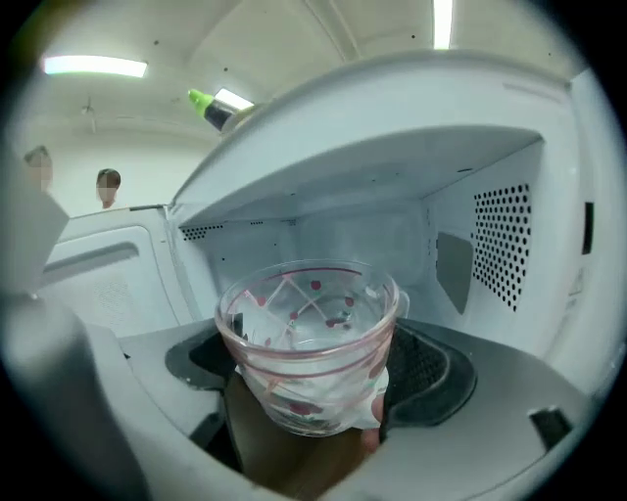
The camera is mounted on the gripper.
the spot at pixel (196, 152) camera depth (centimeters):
225
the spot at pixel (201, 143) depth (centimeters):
229
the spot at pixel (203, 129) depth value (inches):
75
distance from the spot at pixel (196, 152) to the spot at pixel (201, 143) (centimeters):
26
